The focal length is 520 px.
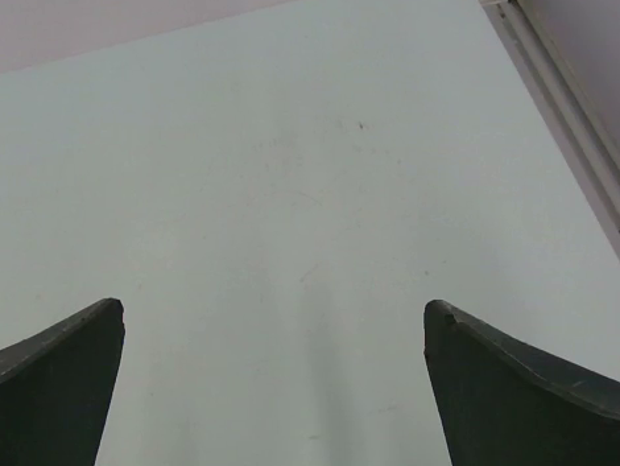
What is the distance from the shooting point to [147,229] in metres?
0.51

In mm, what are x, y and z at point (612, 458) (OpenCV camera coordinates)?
(39, 29, 67)

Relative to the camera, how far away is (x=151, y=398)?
41.8 centimetres

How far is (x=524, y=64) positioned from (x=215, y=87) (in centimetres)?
34.0

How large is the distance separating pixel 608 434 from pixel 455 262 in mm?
388

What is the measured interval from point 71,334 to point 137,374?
1.144ft

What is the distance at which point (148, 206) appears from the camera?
523mm

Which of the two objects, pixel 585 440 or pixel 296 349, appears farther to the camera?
pixel 296 349

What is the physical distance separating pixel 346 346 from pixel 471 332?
0.31 meters

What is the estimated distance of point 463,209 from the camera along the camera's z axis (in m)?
0.47

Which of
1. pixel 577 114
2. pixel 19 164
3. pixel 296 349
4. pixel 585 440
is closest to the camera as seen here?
pixel 585 440

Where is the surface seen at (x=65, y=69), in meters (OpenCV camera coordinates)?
(-0.319, -0.213, 0.656)

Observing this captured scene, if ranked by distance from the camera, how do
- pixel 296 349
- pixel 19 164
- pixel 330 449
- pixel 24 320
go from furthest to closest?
1. pixel 19 164
2. pixel 24 320
3. pixel 296 349
4. pixel 330 449

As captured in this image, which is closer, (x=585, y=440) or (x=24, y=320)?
(x=585, y=440)

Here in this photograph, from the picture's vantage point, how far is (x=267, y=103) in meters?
0.57

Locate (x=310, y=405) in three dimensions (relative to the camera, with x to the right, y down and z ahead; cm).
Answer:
(0.0, 13.5, 39.9)

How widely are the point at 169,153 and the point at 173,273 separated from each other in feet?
0.49

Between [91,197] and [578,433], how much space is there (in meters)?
0.54

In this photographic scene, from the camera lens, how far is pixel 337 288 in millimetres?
449

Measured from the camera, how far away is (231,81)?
1.973 feet

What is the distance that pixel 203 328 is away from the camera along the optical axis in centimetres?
44.5

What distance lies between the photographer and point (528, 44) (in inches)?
23.32

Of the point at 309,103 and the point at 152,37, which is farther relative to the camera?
the point at 152,37
